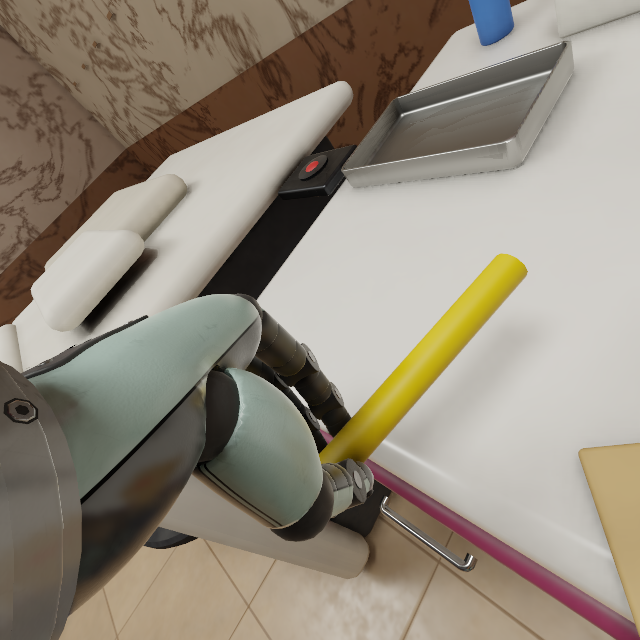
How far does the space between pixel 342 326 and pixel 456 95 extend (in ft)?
1.133

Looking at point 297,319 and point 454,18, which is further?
point 454,18

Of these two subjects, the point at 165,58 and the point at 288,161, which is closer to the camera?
the point at 288,161

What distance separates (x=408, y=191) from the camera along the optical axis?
41.5 cm

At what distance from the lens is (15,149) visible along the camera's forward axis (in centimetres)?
219.0

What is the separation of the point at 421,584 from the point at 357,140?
1.349m

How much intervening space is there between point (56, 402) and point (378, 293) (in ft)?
0.992

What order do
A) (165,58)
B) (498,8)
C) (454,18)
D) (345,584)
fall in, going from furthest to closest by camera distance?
1. (165,58)
2. (345,584)
3. (454,18)
4. (498,8)

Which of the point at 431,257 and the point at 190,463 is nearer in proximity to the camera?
the point at 190,463

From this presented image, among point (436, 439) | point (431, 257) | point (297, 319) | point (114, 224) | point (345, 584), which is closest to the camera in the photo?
point (436, 439)

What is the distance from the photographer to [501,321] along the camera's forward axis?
0.839ft

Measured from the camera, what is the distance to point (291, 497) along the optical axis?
9.7 centimetres

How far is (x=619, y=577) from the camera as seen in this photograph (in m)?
0.157

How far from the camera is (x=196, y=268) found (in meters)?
0.537

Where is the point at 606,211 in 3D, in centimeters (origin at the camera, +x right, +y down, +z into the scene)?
(20.2, -7.6, 26.0)

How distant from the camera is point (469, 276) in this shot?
29.5cm

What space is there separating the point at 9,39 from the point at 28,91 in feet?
0.847

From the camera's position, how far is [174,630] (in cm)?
125.6

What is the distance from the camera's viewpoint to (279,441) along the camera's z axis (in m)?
0.092

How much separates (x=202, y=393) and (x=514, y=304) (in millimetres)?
241

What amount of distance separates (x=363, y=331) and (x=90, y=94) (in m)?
2.653

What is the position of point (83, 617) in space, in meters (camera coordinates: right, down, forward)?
(-0.978, 1.231, 1.526)

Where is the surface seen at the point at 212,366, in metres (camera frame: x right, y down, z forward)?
(-0.026, 0.011, 0.090)
